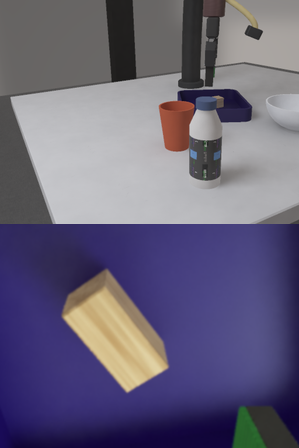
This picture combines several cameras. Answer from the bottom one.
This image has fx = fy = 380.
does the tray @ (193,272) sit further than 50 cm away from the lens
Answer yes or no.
no
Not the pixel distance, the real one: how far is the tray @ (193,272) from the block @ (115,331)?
approximately 5.2 cm
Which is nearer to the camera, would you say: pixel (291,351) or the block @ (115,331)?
the block @ (115,331)
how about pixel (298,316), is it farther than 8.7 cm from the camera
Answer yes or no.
yes
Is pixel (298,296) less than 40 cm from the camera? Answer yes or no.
yes
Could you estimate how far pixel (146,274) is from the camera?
approximately 19.0 cm
